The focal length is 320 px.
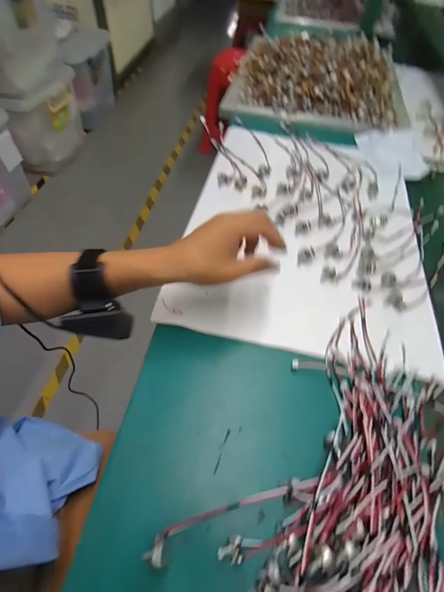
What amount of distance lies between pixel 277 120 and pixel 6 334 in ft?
3.259

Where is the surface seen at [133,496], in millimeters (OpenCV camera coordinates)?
(-79, 177, 280)

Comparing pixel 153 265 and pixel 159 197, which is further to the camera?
pixel 159 197

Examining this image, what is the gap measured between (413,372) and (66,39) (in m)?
2.327

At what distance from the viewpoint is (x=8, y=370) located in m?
1.001

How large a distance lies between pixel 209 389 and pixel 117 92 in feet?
8.234

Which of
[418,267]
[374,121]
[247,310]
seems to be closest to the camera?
[247,310]

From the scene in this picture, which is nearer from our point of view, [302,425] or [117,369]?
[302,425]

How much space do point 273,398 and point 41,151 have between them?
1.882m

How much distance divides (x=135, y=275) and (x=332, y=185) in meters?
0.412

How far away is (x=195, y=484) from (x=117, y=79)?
8.090 ft

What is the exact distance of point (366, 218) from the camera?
50.6 cm

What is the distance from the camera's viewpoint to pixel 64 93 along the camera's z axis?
1468 millimetres

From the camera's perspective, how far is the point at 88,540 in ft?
0.832

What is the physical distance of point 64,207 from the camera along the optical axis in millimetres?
1744

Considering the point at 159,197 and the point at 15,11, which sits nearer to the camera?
the point at 15,11

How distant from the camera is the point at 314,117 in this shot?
67.4cm

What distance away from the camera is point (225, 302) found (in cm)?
40.6

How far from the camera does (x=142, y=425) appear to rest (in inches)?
12.57

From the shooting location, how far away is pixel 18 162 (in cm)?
141.3

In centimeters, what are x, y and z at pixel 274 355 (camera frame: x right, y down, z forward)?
(6.2, 7.0, 37.5)

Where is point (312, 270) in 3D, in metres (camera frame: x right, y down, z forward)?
(0.127, -0.036, 0.446)

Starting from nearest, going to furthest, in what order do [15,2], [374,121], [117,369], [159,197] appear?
[374,121] → [117,369] → [15,2] → [159,197]
